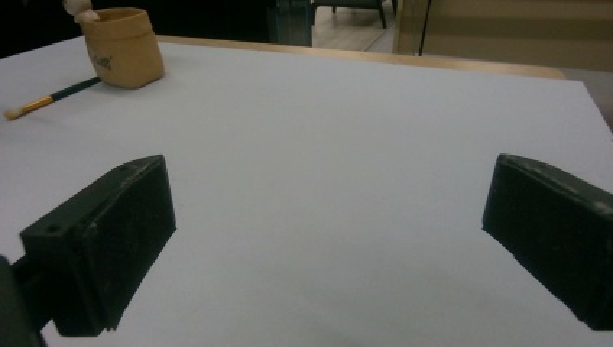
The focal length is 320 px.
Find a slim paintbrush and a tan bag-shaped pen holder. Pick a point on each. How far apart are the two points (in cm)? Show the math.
Slim paintbrush: pixel (28, 107), depth ≈ 34.1 cm
Tan bag-shaped pen holder: pixel (120, 38), depth ≈ 34.8 cm
Gap across the image ≈ 12.5 cm
Depth gap = 34.8 - 34.1 = 0.7 cm
Total distance = √(gap across the image² + depth gap²) = √(12.5² + 0.7²) = 12.5 cm
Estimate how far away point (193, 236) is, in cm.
19.3
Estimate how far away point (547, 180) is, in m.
0.071
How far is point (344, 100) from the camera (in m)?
0.328
